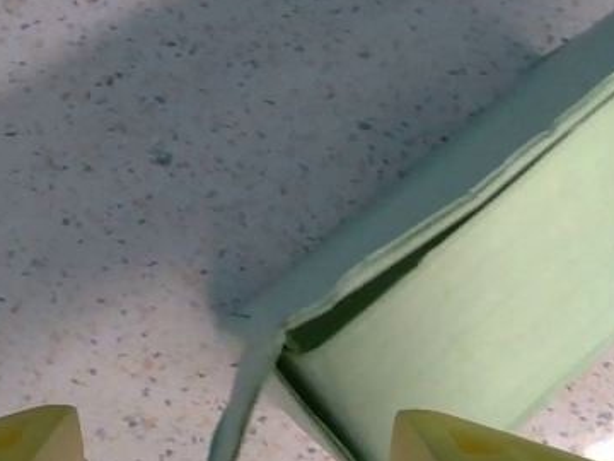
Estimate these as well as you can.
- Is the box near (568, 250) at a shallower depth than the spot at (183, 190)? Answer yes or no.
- yes
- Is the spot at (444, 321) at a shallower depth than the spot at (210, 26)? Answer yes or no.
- yes
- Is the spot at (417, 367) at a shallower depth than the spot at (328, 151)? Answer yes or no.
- yes
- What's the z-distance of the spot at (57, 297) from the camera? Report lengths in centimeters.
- 21.9 cm
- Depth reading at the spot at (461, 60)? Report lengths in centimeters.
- 24.6 cm
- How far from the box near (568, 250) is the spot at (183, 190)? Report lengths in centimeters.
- 13.6 cm
